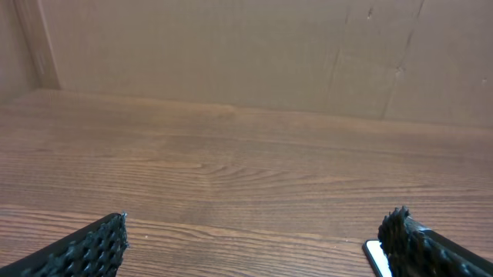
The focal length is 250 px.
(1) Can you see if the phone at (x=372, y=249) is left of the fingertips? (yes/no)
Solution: No.
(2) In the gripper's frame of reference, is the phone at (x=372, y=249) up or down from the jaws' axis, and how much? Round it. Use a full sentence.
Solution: The TCP, moving up or down in the end effector's frame to center on the phone at (x=372, y=249), needs to go 16 cm down.
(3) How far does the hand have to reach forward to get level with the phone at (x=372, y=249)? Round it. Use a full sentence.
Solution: Moving straight along its axis, the tool tip reaches the level of the phone at (x=372, y=249) after 13 cm.
